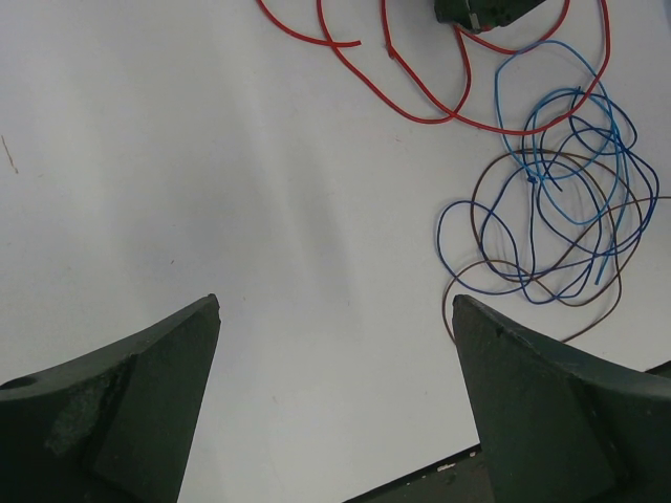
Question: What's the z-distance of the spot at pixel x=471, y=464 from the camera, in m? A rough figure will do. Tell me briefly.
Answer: Roughly 0.33 m.

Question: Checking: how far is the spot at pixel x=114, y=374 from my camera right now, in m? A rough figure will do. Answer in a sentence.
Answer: The depth is 0.08 m.

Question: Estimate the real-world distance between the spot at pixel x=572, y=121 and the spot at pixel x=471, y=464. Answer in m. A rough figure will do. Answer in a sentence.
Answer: I'd say 0.30 m.

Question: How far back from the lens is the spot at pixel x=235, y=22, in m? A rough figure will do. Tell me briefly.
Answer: Depth: 0.29 m.

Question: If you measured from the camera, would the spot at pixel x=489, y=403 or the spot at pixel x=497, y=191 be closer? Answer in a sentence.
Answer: The spot at pixel x=489, y=403 sits closer.

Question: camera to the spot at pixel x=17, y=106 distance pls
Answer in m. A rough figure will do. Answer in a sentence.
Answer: The camera is 0.27 m from the spot at pixel x=17, y=106.

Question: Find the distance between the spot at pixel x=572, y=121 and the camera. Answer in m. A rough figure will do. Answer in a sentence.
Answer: It's 0.34 m away.

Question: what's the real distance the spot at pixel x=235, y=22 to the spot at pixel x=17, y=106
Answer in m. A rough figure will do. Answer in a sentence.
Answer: My estimate is 0.15 m.

